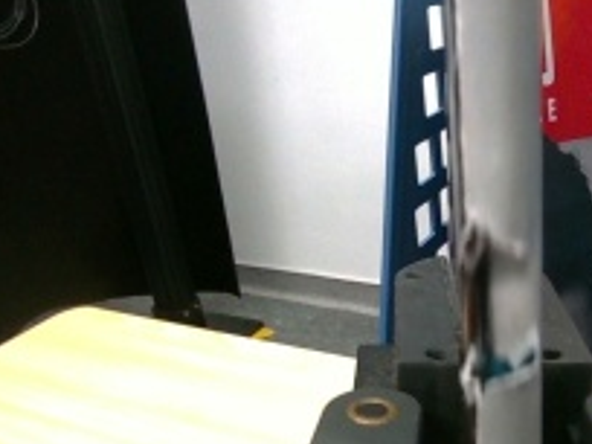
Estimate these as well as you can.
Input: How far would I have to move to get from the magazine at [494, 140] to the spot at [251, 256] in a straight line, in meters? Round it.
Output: 1.96m
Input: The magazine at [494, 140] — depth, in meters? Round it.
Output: 0.06m
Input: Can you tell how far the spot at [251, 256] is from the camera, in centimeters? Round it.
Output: 200cm
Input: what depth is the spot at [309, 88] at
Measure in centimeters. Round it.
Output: 165cm
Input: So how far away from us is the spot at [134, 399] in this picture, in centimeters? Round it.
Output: 48cm
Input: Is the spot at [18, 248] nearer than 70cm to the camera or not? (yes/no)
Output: no
